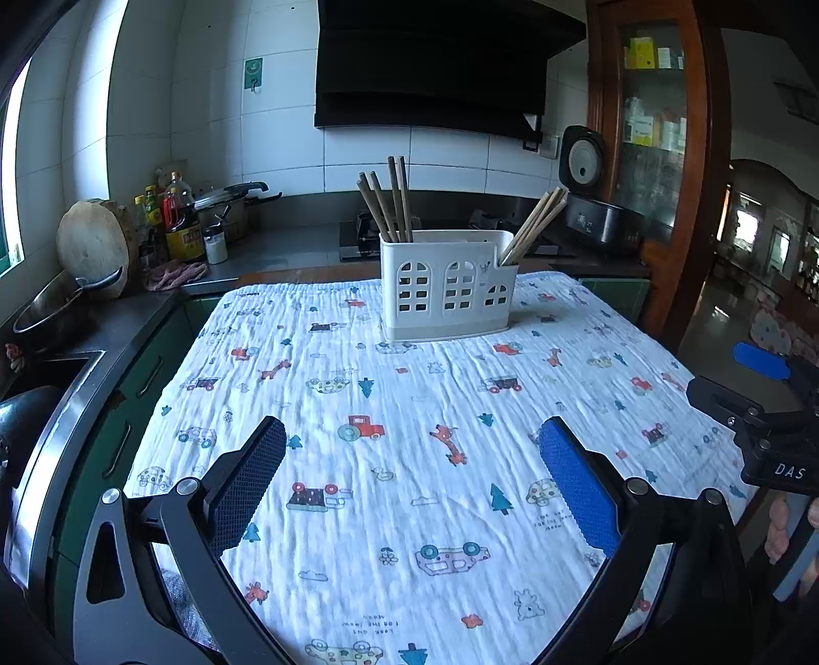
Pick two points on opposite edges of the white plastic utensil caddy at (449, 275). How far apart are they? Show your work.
Physical span ≈ 15.7 cm
Edge pixels: (448, 230), (451, 338)
Apparent span = √((451 - 448)² + (338 - 230)²) = 108 px
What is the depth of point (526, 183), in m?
1.244
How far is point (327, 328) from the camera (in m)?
0.472
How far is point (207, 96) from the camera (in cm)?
76.2
